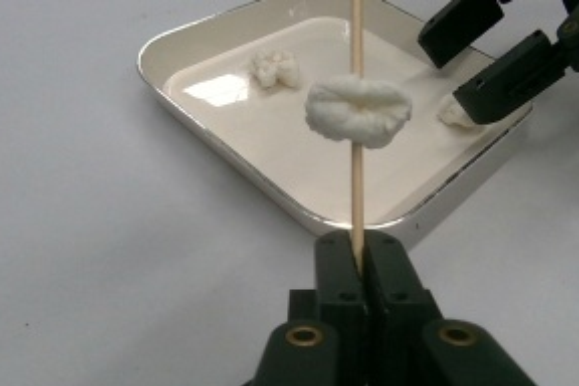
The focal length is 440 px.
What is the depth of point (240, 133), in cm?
19.8
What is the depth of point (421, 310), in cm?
7.5
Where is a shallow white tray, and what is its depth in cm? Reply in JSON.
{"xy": [439, 159], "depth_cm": 20.0}
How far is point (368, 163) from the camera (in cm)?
19.4
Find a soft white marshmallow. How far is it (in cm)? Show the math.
Pixel: (356, 107)
Edge pixels: (309, 99), (405, 121)
Apparent size = sqrt((405 - 309)^2 + (121 - 99)^2) = 98 px
True size: about 2.1 cm
Distance = focal length * true size / apparent size = 440 * 2.1 / 98 = 9.4 cm
